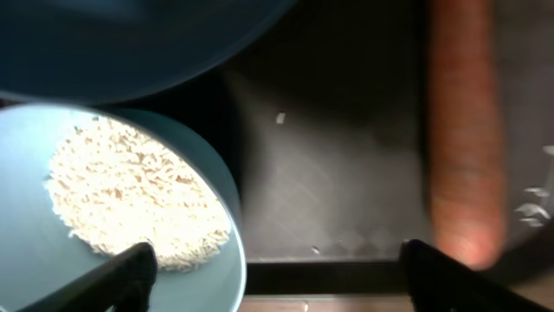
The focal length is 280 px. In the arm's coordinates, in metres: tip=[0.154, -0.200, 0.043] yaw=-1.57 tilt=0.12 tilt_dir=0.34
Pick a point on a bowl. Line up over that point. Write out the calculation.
Bowl: pixel (47, 258)
Going straight down, the gripper lands at: (281, 189)
Offset right in the image ≈ -0.117 m
Offset up in the image ≈ -0.034 m
Image right, in the arm's axes = (cos(yaw), sin(yaw)) = (cos(-1.57), sin(-1.57)) = (0.001, -1.000)
Image up, in the arm's axes = (-sin(yaw), cos(yaw)) = (1.000, 0.001)
Move = offset right * image right + offset up * image up = -0.117 * (0.001, -1.000) + (-0.034) * (1.000, 0.001) = (-0.034, 0.117) m
Goal = tip + move = (0.154, -0.200) + (-0.034, 0.117) = (0.120, -0.083) m
Distance to move = sqrt((-0.034)^2 + 0.117^2) = 0.122 m
Lined up before the move (within 0.02 m)? 0.122 >= 0.02, so no
